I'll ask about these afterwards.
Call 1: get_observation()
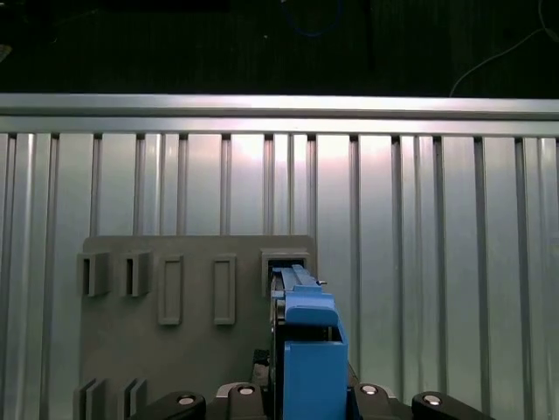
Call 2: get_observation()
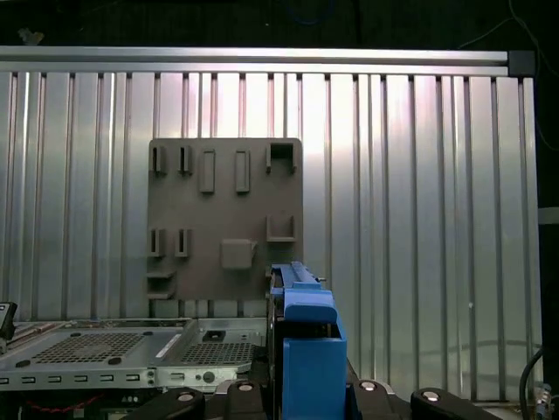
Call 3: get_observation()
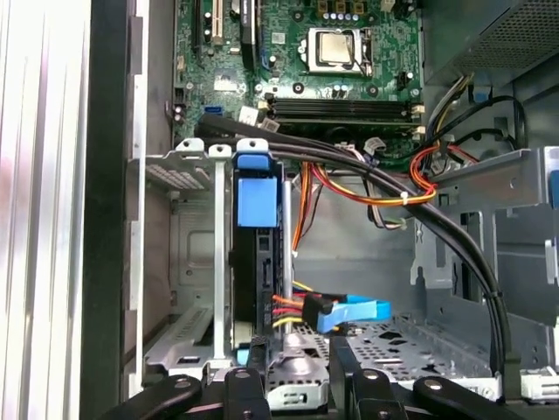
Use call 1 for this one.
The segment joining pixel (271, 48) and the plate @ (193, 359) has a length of 104.0 centimeters.
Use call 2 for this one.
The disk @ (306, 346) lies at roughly 10.9 centimeters from the camera.
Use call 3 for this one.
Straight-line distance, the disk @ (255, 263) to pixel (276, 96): 20.3 centimeters.
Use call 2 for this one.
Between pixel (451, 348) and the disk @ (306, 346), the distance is 44.8 centimeters.
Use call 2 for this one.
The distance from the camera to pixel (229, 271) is 46.0 centimeters.
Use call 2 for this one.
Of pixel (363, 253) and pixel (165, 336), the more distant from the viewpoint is pixel (363, 253).
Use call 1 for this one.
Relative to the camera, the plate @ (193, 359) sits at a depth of 30.0 centimeters.
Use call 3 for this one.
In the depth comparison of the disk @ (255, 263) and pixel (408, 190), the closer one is the disk @ (255, 263).
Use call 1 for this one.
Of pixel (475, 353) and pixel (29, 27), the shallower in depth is pixel (475, 353).
